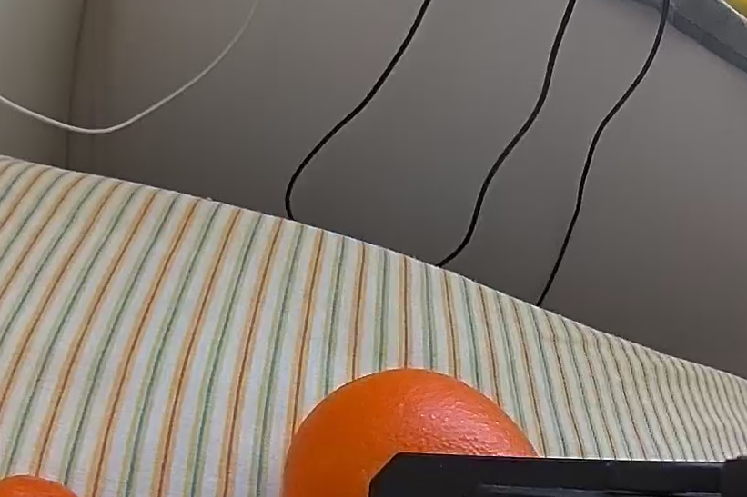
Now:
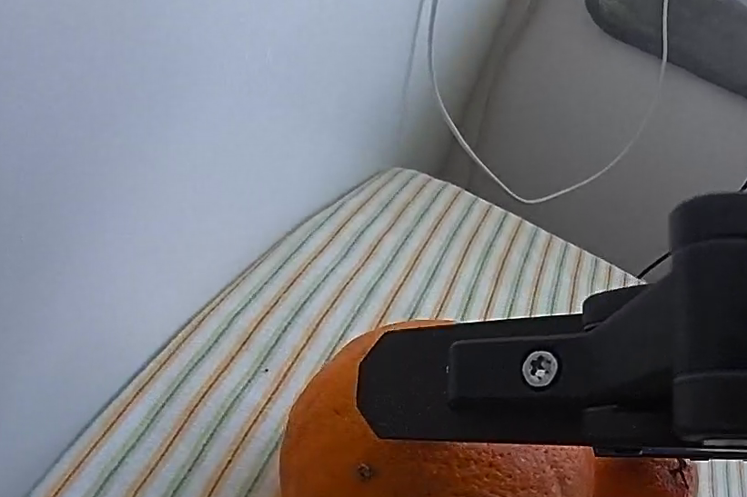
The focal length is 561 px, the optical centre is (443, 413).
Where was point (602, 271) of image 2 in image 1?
[142, 204]
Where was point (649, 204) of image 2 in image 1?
[292, 87]
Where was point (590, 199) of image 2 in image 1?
[223, 98]
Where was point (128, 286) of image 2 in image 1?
out of view
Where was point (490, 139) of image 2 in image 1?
[108, 60]
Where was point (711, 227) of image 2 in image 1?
moved
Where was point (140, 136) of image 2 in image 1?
out of view
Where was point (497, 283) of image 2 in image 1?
out of view
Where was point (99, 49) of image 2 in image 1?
out of view
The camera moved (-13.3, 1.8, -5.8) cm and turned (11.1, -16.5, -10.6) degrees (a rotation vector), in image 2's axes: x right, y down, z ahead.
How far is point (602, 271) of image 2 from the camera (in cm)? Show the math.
In image 1: (142, 204)
Lens distortion: too large to triangulate
Depth by eye ≈ 28.8 cm
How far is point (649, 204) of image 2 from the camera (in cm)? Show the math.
In image 1: (292, 87)
Lens distortion: too large to triangulate
Depth by eye ≈ 40.8 cm
